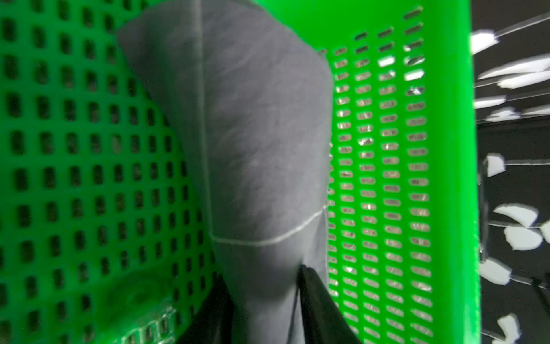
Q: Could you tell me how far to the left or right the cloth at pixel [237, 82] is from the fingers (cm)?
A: My estimate is 1.1cm to the left.
